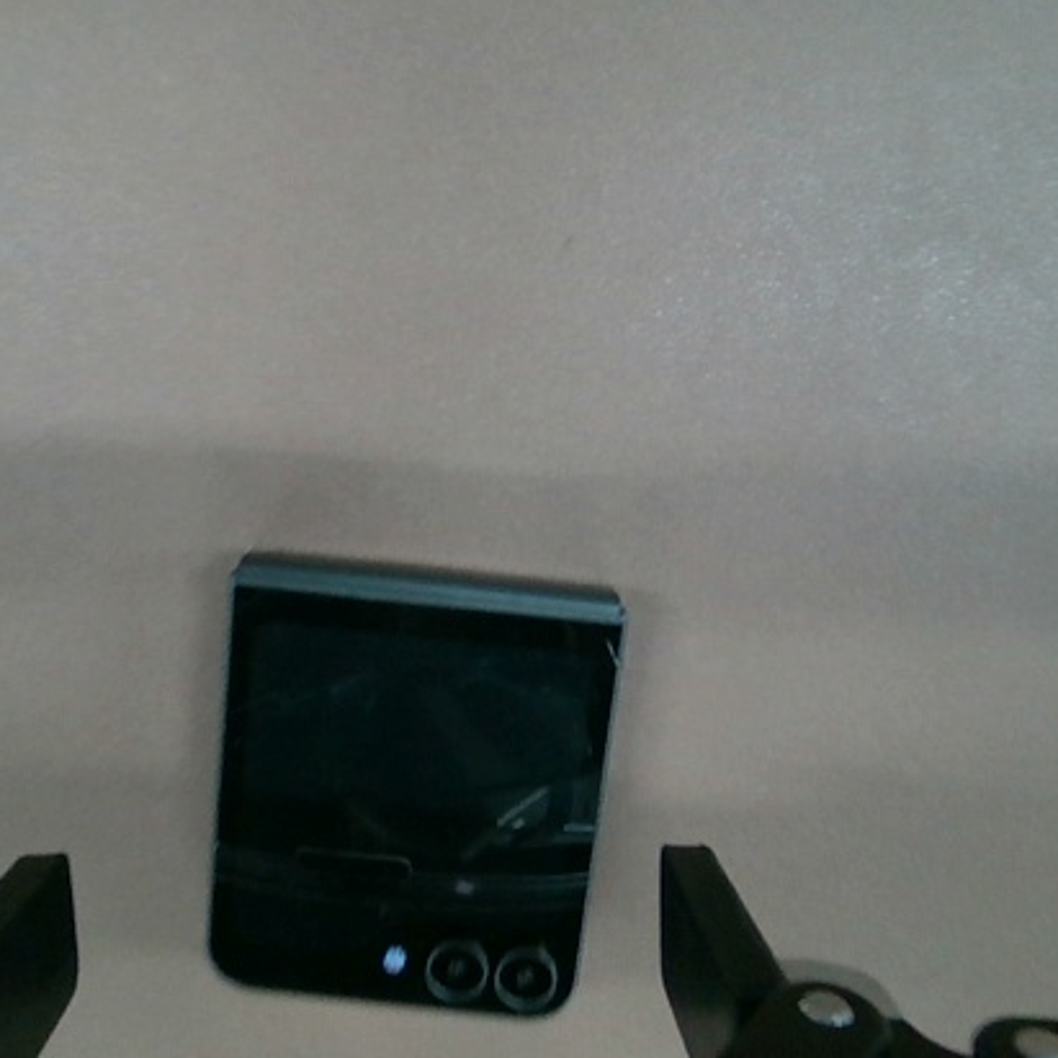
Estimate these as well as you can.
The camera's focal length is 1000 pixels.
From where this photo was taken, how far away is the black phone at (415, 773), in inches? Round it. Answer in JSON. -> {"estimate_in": 7}
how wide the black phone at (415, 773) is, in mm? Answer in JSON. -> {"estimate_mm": 72}
